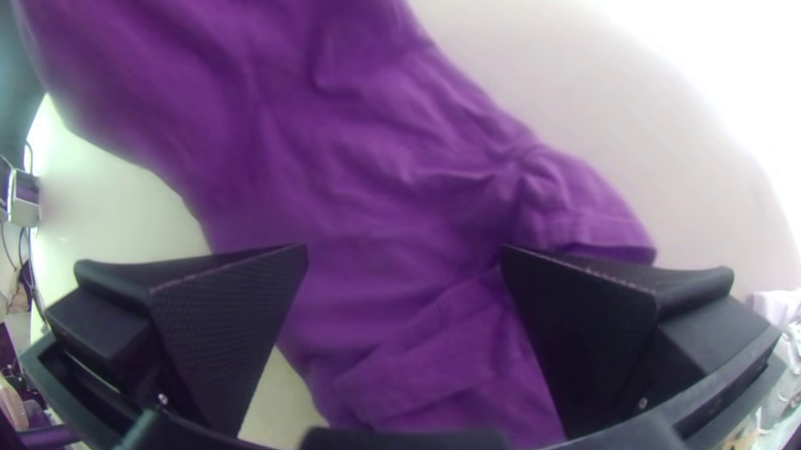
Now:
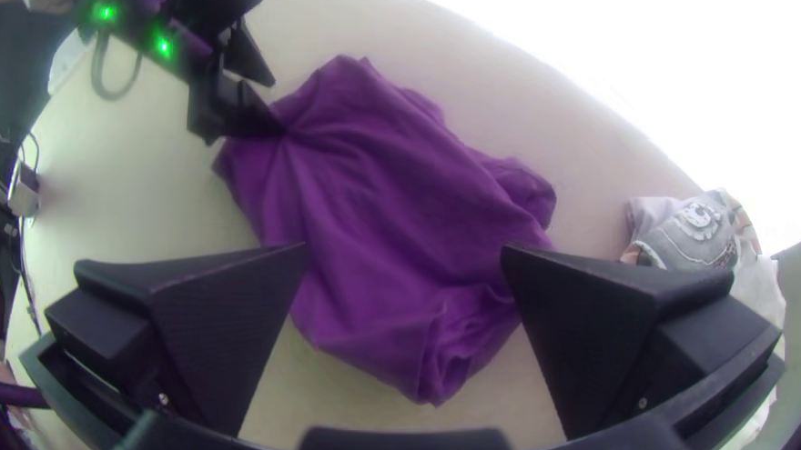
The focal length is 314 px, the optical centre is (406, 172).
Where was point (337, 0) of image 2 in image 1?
out of view
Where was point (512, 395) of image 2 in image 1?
out of view
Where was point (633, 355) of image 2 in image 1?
on the gripper
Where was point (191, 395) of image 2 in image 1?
on the gripper
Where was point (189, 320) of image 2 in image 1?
on the gripper
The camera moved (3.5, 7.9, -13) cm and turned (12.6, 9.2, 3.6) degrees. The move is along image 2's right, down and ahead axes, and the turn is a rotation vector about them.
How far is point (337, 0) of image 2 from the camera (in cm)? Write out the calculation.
In image 1: out of view, so can't triangulate
Estimated depth ≈ 38.7 cm
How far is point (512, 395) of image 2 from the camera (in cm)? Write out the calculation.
In image 1: out of view, so can't triangulate
Estimated depth ≈ 18.8 cm
